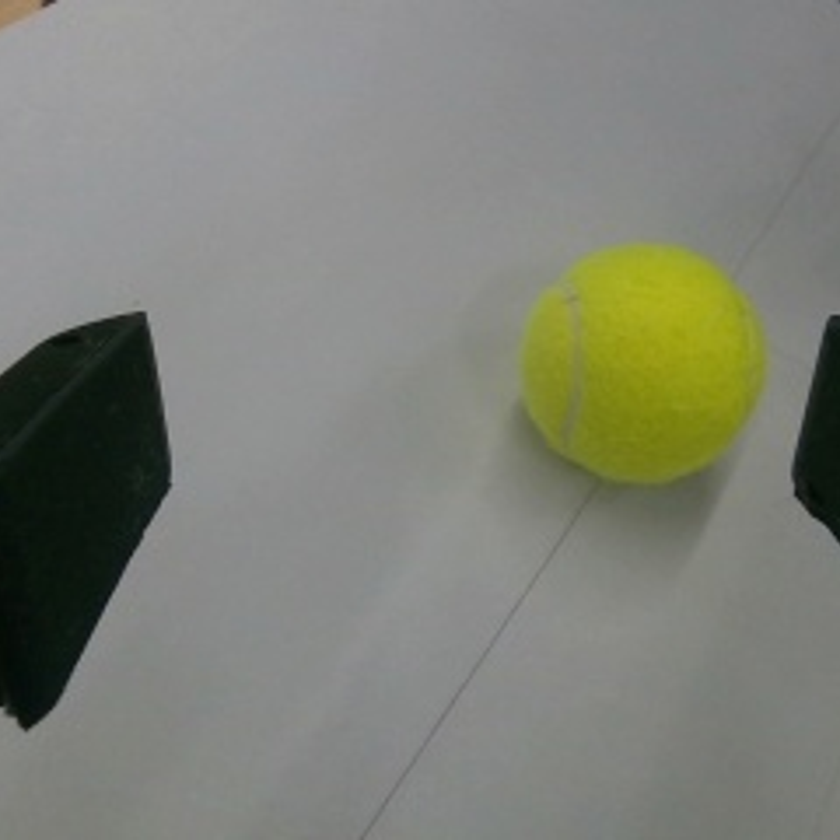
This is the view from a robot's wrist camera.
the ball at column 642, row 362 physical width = 6cm
